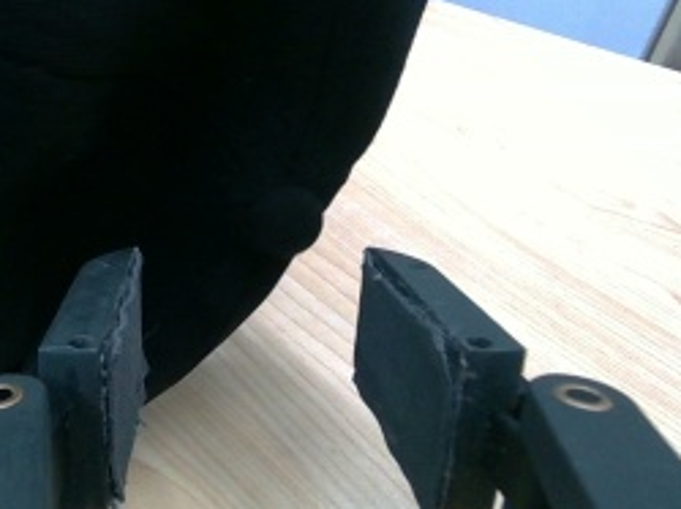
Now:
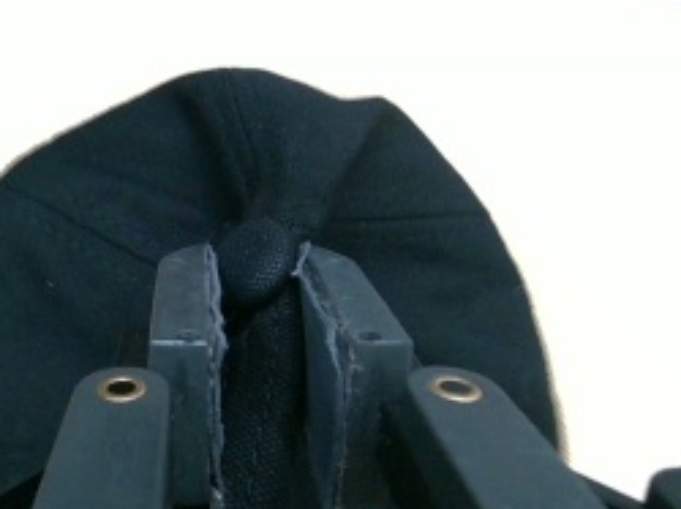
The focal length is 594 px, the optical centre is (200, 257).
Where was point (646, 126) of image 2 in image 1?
[519, 115]
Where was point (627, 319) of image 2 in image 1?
[480, 225]
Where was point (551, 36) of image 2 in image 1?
[449, 68]
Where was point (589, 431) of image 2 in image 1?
hidden
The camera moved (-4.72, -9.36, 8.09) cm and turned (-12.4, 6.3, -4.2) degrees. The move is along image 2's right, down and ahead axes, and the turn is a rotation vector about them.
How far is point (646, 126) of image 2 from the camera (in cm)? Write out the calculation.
Same point in image 1: (519, 115)
Lens distortion: small
With the camera's turn undone = (519, 115) rotated by (12.4, -6.3, 4.2) degrees = (473, 4)
Disparity in x = 473 - 646 = -173 px
Pixels from centre = 473 - 200 = 273 px
Depth = (focal length * move right - pixels from centre * move ahead) / disparity = (594 * (-4.72) - 273 * 8.09) / (-173) = (-2803.68 - 2208.57) / (-173) = -5012.25 / (-173) = 29.0 cm
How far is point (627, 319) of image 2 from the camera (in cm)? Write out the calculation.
Same point in image 1: (480, 225)
Lens distortion: small
With the camera's turn undone = (480, 225) rotated by (12.4, -6.3, 4.2) degrees = (417, 115)
Disparity in x = 417 - 627 = -210 px
Pixels from centre = 417 - 200 = 217 px
Depth = (focal length * move right - pixels from centre * move ahead) / disparity = (594 * (-4.72) - 217 * 8.09) / (-210) = (-2803.68 - 1755.53) / (-210) = -4559.21 / (-210) = 21.7 cm
